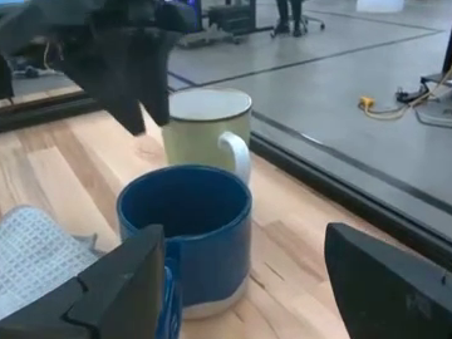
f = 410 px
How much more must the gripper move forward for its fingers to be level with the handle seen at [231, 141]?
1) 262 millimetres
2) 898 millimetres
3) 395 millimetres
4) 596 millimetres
1
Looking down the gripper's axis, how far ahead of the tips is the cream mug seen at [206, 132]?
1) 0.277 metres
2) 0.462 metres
1
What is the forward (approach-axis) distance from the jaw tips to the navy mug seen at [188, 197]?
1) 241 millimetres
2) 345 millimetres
1
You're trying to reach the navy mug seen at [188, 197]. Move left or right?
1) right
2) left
2
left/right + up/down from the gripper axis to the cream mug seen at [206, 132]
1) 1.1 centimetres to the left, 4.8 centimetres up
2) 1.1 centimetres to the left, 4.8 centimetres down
2
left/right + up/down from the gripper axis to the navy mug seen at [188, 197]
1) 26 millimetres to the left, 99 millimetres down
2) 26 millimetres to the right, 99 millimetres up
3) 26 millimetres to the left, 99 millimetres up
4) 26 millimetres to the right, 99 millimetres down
1
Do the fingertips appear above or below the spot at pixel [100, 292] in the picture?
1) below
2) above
2
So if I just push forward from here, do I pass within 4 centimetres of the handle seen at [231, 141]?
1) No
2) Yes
1
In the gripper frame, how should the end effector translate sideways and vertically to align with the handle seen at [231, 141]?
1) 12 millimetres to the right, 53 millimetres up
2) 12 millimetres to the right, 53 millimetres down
2
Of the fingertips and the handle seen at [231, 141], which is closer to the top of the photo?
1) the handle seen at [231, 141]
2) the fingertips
1
